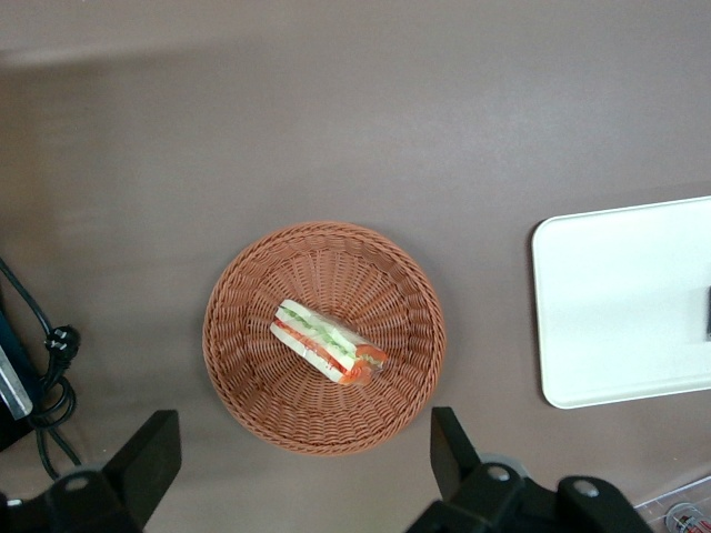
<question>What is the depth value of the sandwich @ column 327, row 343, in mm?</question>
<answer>470 mm</answer>
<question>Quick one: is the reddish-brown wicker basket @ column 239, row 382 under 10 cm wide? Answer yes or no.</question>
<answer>no</answer>
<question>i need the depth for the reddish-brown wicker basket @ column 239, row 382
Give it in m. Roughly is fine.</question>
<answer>0.55 m</answer>
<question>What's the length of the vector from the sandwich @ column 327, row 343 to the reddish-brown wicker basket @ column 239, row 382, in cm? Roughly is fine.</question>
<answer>15 cm</answer>
